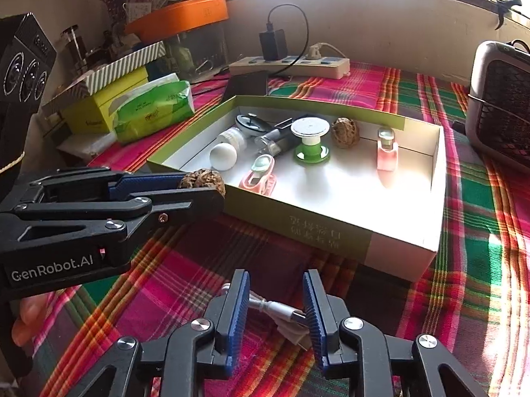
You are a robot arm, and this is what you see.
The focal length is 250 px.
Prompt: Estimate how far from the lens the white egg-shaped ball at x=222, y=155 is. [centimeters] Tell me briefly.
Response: The white egg-shaped ball at x=222, y=155 lies at roughly 22.1 cm from the camera.

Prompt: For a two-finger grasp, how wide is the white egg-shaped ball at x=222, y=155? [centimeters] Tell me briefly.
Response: Edge to edge, the white egg-shaped ball at x=222, y=155 spans 2.6 cm.

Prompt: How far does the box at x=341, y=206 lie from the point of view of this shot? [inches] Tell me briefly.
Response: Along the camera's viewing axis, the box at x=341, y=206 is 7.2 in out.

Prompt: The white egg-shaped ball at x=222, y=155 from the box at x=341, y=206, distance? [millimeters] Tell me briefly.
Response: The distance from the white egg-shaped ball at x=222, y=155 to the box at x=341, y=206 is 116 mm.

